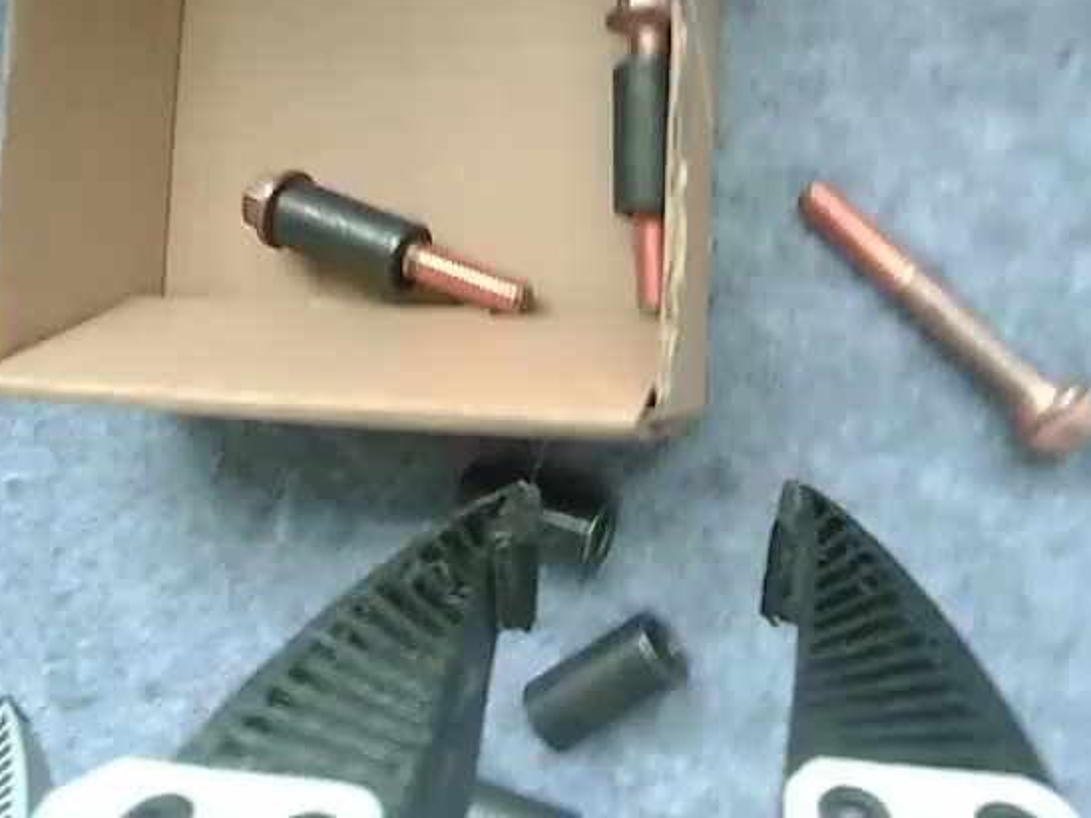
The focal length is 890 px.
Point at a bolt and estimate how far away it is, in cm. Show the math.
Pixel: (1058, 418)
Edge pixels: (826, 185), (1083, 442)
Size in the image = sqrt((1083 - 826)**2 + (442 - 185)**2) = 363 px
Physical size ~ 7.1 cm
Distance from the camera = focal length * physical size / size in the image = 890 * 7.1 / 363 = 17.4 cm
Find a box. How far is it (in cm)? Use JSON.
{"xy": [377, 26], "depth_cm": 23.2}
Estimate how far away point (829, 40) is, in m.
0.199
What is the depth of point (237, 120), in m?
0.242
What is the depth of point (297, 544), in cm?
23.3
